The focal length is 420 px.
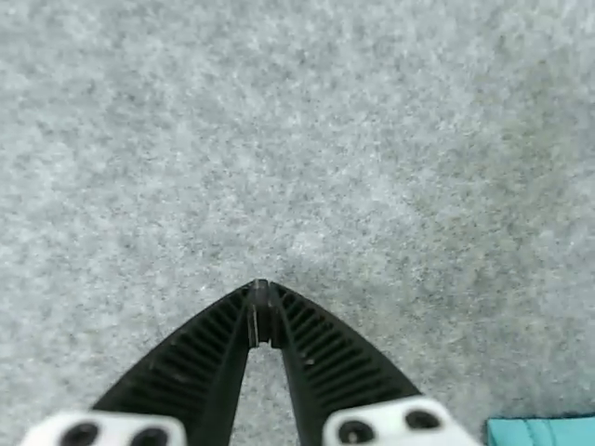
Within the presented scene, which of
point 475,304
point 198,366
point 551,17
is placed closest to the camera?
point 198,366

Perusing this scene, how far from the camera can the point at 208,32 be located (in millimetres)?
116

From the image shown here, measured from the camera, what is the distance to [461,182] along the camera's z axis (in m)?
0.13

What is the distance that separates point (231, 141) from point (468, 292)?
0.288ft

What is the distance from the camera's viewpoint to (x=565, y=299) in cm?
13.7

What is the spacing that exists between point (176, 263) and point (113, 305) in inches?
0.99

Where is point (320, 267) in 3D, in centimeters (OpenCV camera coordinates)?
(1.0, 1.6, 13.3)

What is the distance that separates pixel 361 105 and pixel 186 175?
0.179ft

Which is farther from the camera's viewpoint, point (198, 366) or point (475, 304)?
point (475, 304)

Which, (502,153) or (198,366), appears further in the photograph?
(502,153)

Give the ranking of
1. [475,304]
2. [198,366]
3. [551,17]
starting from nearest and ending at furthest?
[198,366]
[551,17]
[475,304]

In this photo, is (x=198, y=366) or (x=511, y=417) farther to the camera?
(x=511, y=417)

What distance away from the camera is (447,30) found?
0.12 metres

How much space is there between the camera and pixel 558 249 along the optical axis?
0.435 ft

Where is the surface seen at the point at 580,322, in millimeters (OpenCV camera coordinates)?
(96, 34, 139)

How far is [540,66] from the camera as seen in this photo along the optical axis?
119 mm

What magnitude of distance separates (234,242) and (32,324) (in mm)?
72

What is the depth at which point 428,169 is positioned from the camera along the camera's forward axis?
12.6 centimetres

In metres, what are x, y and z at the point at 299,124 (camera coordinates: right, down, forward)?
(0.003, -0.027, 0.122)

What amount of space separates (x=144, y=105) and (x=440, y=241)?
0.317ft

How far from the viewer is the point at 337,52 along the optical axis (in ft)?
0.39

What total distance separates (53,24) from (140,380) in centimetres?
9.7

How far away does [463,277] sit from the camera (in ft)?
0.44
